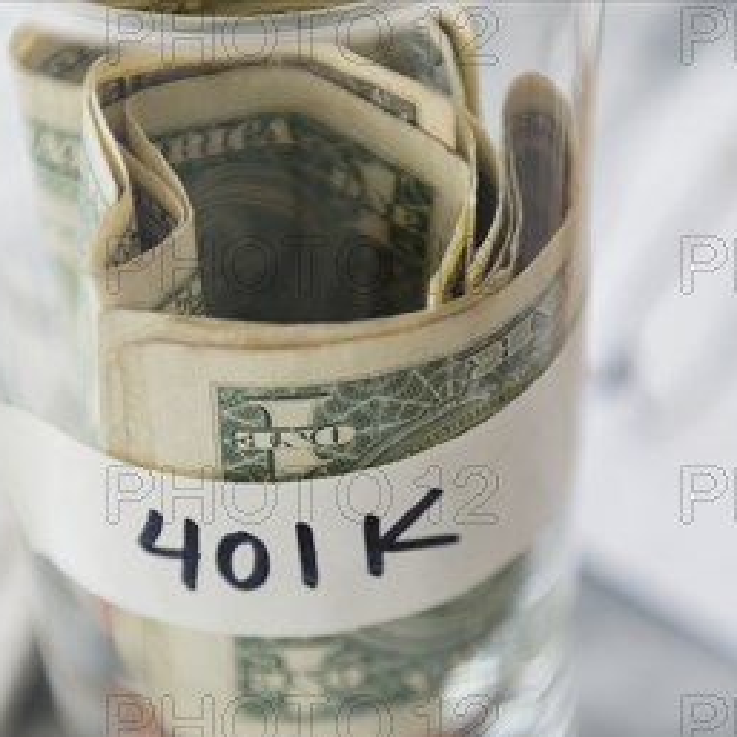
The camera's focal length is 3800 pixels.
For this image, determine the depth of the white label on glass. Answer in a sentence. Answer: The z-distance from the camera to the white label on glass is 47.8 cm.
